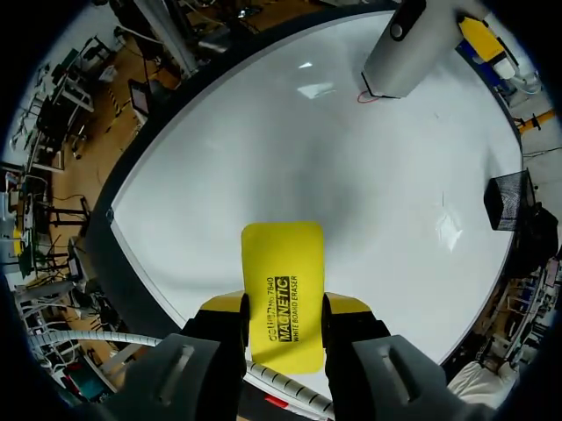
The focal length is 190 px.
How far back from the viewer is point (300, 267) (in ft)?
0.32

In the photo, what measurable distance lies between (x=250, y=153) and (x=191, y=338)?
0.551 feet

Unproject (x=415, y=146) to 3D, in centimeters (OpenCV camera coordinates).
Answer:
(15.9, -8.3, 17.4)

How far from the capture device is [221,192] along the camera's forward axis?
0.585 ft

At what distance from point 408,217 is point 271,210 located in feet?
0.49

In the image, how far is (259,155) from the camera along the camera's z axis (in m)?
0.18

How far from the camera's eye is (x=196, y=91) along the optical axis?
0.609 ft

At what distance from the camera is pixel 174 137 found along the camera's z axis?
0.601 ft

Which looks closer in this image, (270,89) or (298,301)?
(298,301)

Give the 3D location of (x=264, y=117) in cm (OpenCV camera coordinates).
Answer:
(-2.2, -10.4, 18.0)

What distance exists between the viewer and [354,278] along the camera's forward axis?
17.1 centimetres

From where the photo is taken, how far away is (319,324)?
8.9 centimetres

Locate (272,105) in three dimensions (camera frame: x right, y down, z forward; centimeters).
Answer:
(-1.4, -12.1, 18.0)

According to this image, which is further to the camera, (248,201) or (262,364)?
(248,201)

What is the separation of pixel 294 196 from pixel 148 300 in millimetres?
232

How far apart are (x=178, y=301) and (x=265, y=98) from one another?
0.844 feet

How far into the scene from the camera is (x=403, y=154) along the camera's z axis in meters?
0.17

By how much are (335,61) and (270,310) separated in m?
0.28

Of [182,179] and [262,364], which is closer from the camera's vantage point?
[262,364]

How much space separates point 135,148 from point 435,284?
0.45 m

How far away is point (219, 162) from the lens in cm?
18.0
